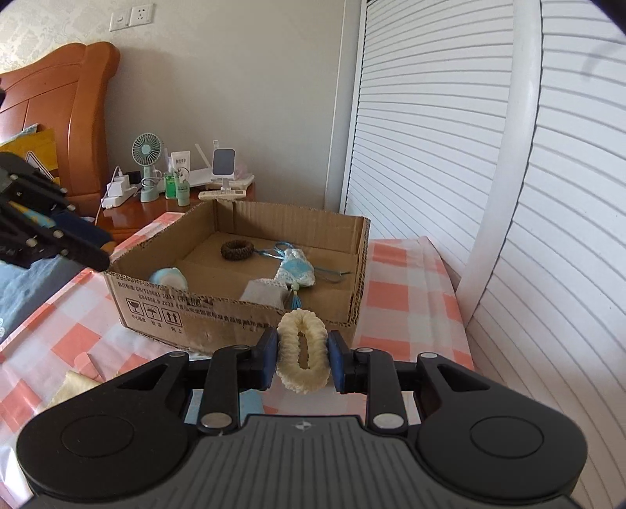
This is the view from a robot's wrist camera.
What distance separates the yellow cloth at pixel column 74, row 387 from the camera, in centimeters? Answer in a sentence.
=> The yellow cloth at pixel column 74, row 387 has a depth from the camera of 20.7 cm.
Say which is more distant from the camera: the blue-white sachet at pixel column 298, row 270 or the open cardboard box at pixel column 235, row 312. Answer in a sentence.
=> Of the blue-white sachet at pixel column 298, row 270 and the open cardboard box at pixel column 235, row 312, the more remote from the camera is the blue-white sachet.
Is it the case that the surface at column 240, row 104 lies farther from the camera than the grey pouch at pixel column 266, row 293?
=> Yes.
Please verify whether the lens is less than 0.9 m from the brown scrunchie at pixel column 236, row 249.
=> Yes.
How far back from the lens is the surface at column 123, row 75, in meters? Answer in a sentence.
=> The surface at column 123, row 75 sits 0.718 m from the camera.
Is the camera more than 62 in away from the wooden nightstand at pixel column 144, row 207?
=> No.
